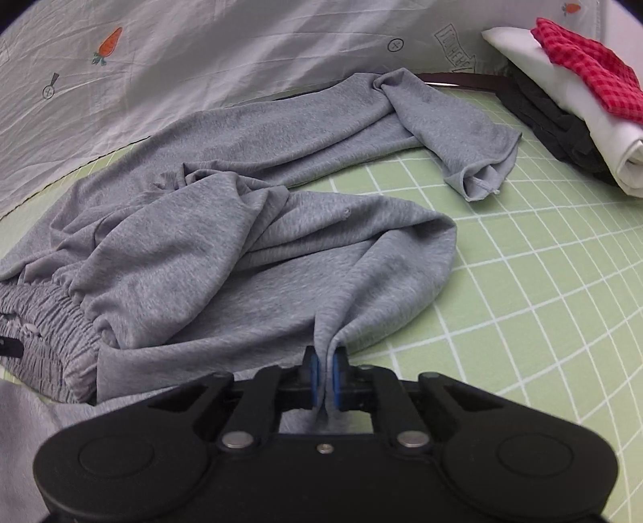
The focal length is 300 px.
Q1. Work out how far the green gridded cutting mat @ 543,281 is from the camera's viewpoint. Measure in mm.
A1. Roughly 194 millimeters

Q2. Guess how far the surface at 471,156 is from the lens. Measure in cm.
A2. Roughly 25.3 centimeters

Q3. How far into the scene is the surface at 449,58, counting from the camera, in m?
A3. Roughly 0.377 meters

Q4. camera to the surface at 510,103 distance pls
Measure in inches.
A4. Roughly 14.7 inches

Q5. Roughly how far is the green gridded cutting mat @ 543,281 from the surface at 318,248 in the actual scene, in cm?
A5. Roughly 17.8 centimeters

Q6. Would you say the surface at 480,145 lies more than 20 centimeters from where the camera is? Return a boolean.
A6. True

